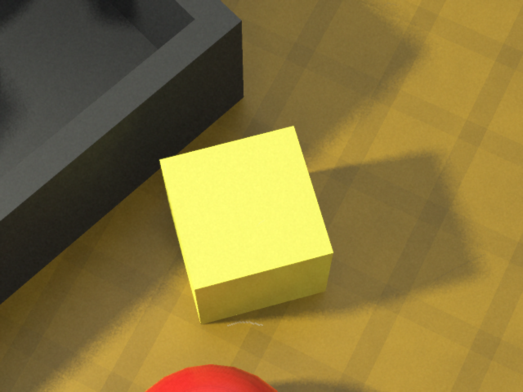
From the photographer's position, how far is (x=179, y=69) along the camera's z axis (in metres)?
0.474

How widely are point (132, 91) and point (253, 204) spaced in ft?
0.221

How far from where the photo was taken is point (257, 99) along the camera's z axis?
21.73 inches

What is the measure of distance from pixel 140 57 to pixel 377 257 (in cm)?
14.9

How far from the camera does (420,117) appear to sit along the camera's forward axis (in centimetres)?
54.9

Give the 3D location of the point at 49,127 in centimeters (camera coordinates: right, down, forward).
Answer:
(-9.9, -3.2, 54.3)

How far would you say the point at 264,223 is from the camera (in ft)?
1.540

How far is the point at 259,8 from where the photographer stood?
22.39 inches

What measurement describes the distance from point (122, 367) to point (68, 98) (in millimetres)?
132

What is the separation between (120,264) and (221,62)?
0.103m

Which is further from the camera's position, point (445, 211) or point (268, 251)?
point (445, 211)

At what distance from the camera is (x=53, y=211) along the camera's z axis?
48.4 centimetres

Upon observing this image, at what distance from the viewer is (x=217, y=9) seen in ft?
1.587

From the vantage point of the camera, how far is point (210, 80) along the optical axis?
505 millimetres

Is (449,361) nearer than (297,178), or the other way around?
(297,178)

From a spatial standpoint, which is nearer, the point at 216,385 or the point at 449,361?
the point at 216,385

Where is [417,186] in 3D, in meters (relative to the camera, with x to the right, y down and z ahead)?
(0.072, -0.004, 0.537)

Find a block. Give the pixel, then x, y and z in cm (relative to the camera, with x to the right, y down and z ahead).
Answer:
[248,224], at (-0.5, 1.1, 46.9)
